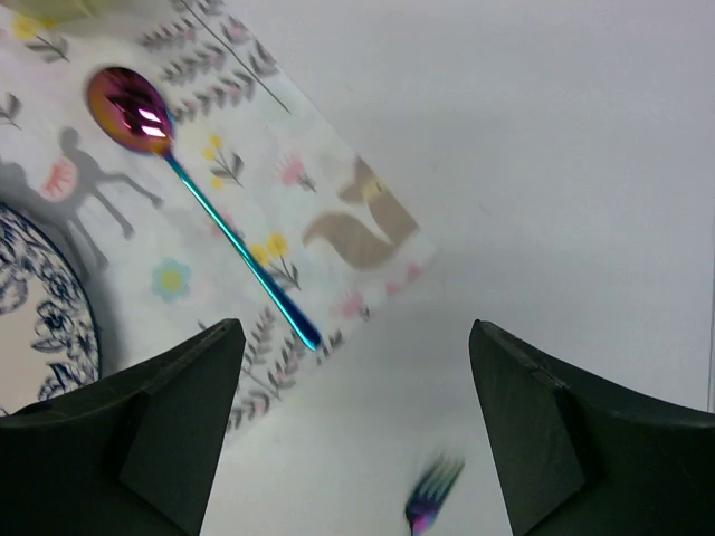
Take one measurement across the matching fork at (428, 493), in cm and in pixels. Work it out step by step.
True span ≈ 2.3 cm
Edges: (415, 486), (444, 502)
Span in pixels = √((444 − 415)² + (502 − 486)²) = 33 px
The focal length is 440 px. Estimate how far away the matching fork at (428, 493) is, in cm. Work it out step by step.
Depth = focal length × true span ÷ span in pixels = 440 × 2.3 ÷ 33 = 30.7 cm
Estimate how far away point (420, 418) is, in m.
0.295
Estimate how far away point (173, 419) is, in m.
0.095
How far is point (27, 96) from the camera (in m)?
0.260
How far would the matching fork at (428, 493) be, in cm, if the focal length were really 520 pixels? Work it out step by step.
Depth = focal length × true span ÷ span in pixels = 520 × 2.3 ÷ 33 = 36.2 cm
